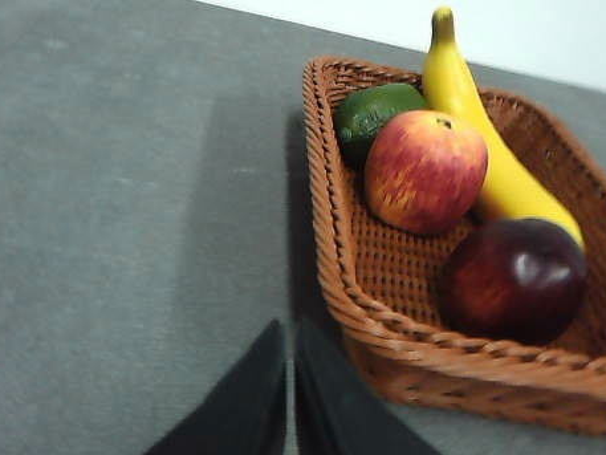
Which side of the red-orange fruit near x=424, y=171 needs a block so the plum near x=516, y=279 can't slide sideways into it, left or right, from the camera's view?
Right

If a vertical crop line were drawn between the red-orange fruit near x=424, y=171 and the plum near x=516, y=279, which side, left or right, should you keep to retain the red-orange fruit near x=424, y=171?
Left

